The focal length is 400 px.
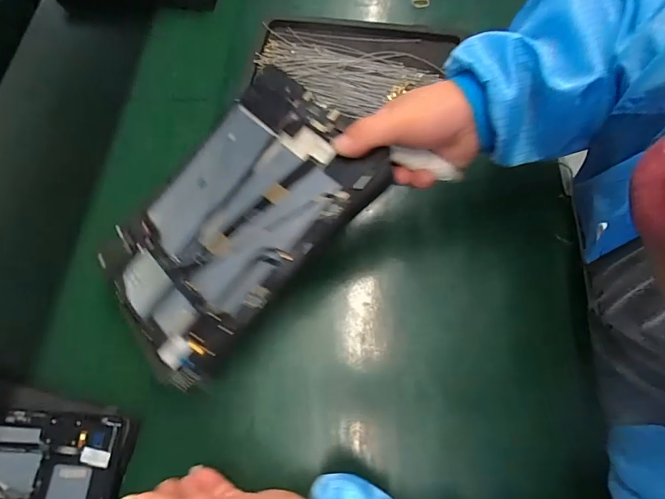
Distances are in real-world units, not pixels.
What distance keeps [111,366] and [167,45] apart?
1.188ft

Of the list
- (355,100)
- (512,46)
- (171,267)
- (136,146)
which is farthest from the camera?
(136,146)

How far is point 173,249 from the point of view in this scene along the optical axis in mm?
340

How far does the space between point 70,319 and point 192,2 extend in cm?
44.7

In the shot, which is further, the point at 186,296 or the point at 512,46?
the point at 186,296

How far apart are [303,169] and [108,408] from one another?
0.857 feet

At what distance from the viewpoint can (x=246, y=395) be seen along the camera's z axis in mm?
369

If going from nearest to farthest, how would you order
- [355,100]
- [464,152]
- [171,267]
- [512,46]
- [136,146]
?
[512,46] → [464,152] → [171,267] → [355,100] → [136,146]

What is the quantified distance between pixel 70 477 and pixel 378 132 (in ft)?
1.18

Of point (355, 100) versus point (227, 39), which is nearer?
point (355, 100)

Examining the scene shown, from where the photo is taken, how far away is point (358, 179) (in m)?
0.30

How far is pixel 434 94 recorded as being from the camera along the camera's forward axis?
0.29 m

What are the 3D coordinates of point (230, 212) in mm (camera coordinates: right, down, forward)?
(-84, -31, 330)

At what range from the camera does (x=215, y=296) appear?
314 millimetres

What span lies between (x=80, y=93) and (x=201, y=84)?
25.2 centimetres

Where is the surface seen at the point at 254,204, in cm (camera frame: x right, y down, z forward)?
(-6.3, -3.6, 32.5)

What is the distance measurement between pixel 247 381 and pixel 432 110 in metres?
0.28

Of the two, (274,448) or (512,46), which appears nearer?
(512,46)

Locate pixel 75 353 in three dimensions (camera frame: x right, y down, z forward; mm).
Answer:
(-274, 111, 428)

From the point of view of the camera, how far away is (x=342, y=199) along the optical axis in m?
0.30

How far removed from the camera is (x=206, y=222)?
0.34 m

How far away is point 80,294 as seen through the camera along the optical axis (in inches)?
19.06

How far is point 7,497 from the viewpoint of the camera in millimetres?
316
